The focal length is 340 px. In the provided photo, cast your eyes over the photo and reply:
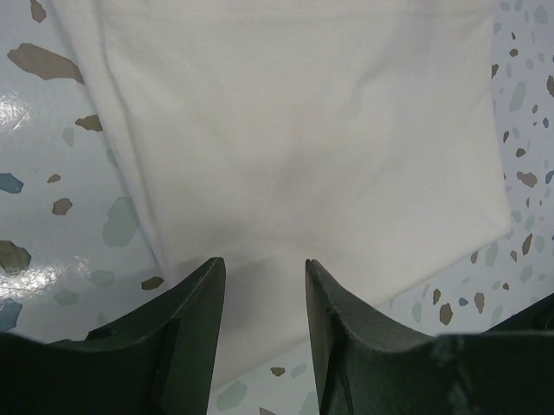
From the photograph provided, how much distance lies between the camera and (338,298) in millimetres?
97

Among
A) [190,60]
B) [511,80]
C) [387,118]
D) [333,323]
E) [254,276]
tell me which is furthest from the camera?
[511,80]

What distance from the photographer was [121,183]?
0.510ft

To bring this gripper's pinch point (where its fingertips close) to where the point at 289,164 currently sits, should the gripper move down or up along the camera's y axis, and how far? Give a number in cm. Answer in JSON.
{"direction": "up", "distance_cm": 5.0}

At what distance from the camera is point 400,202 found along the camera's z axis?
0.229m

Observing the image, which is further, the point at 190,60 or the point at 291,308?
the point at 291,308

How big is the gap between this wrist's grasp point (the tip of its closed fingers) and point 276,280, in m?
0.051

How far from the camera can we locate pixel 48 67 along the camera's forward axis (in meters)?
0.138

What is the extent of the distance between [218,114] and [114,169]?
0.056m

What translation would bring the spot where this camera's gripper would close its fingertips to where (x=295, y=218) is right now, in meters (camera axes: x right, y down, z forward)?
(0.016, -0.020, 0.048)

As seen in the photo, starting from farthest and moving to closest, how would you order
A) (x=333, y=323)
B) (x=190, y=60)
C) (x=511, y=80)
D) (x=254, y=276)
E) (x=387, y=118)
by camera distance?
(x=511, y=80)
(x=387, y=118)
(x=254, y=276)
(x=190, y=60)
(x=333, y=323)

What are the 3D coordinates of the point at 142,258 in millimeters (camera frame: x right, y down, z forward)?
(-68, 24, 163)

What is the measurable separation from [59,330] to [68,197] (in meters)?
0.061

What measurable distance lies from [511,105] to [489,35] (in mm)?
59

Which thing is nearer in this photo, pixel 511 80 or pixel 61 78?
pixel 61 78

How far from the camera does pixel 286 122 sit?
0.612 ft

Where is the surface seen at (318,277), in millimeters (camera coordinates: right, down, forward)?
(12, 23, 116)

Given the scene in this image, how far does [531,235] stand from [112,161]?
1.119 feet

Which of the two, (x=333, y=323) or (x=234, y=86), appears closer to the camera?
(x=333, y=323)

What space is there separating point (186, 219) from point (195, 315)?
0.271 ft

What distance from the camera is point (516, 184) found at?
0.284 metres

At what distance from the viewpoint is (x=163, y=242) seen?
166mm

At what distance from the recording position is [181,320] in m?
0.082

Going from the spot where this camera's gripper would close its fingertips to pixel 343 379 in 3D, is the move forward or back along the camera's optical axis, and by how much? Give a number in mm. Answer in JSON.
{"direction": "back", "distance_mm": 82}

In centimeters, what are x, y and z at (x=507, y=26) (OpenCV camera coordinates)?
(17.3, -14.1, 25.6)

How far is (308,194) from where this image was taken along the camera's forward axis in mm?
198

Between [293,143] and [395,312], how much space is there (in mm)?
143
